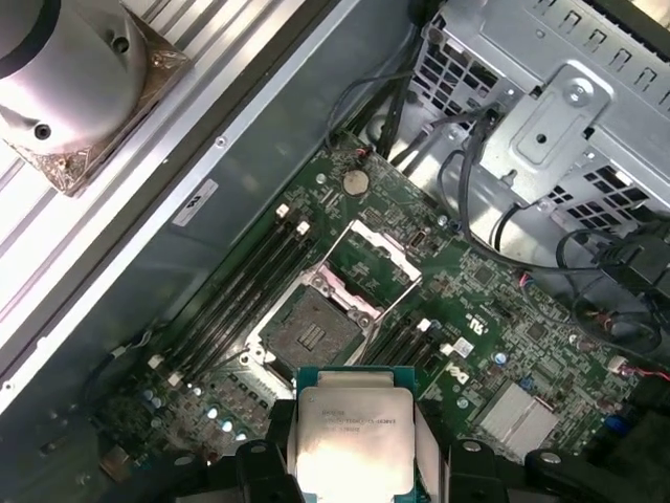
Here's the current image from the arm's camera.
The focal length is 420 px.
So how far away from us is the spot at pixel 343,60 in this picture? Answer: 24.5 cm
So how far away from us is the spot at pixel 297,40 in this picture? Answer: 18.3 cm
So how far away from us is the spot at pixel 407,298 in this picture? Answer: 32.2 cm
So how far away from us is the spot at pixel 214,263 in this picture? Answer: 31.6 cm
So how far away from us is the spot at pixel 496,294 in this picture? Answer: 32.1 cm
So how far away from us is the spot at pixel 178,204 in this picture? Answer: 18.0 cm
